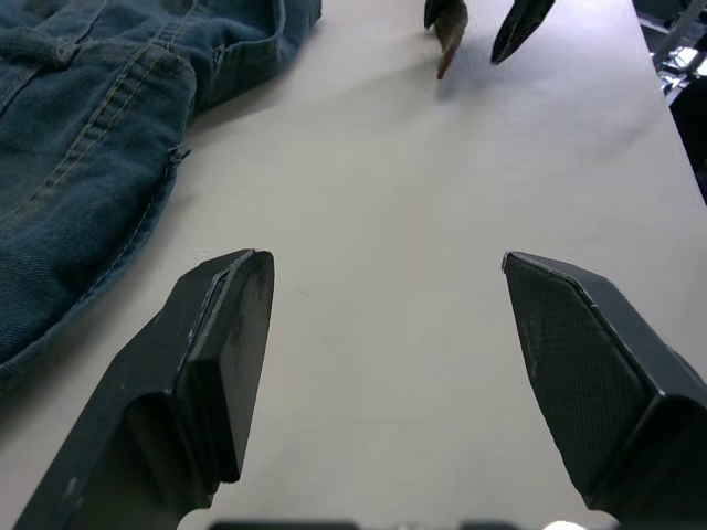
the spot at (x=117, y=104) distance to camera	8.2 in
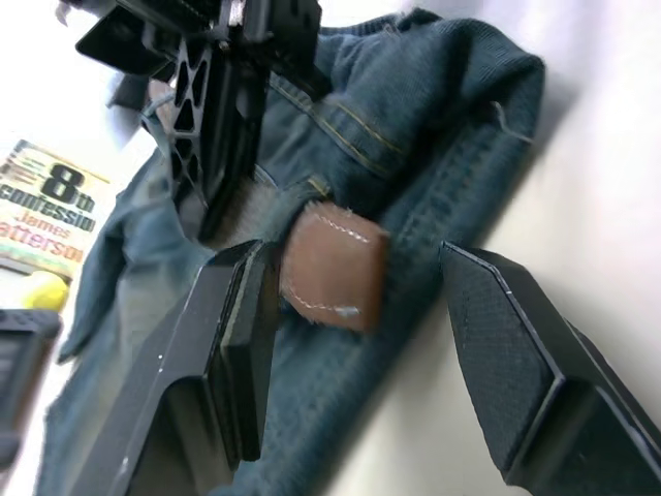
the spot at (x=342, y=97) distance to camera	5.8 in
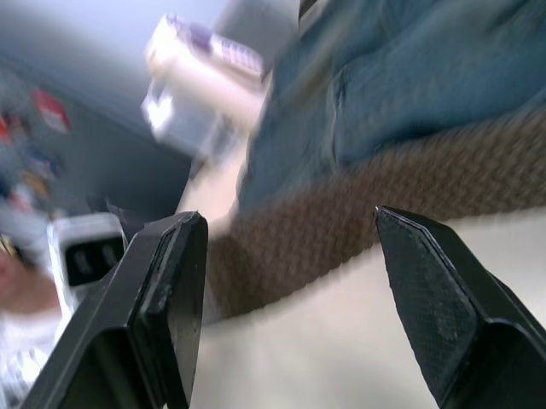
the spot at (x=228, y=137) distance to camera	24.6 in
